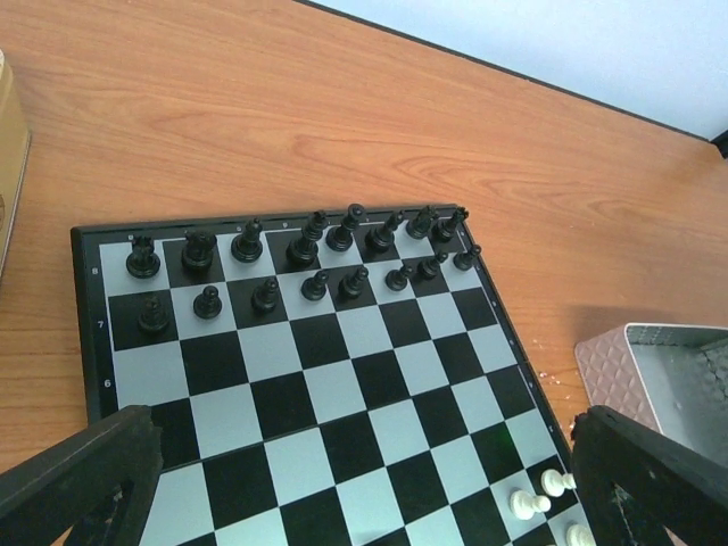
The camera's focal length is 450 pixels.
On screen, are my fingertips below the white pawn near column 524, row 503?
No.
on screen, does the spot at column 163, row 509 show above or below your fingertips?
In the image, the spot at column 163, row 509 is below the fingertips.
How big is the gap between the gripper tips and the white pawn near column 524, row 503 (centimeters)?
Close to 22.2cm.
